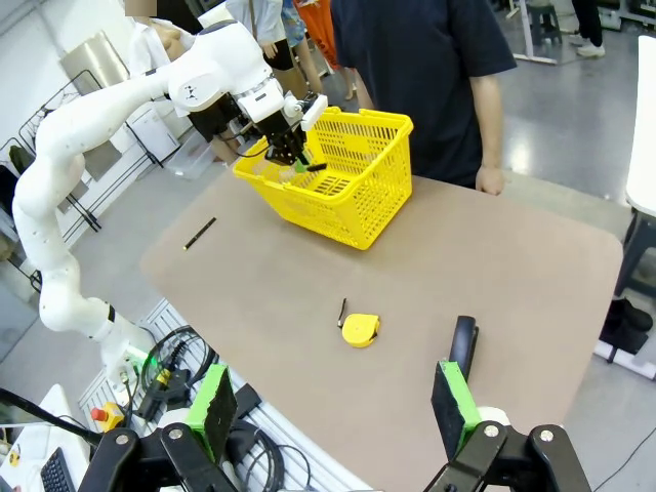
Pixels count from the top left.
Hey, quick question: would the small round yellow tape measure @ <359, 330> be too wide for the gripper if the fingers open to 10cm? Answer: no
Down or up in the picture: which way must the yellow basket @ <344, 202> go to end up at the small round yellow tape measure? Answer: down
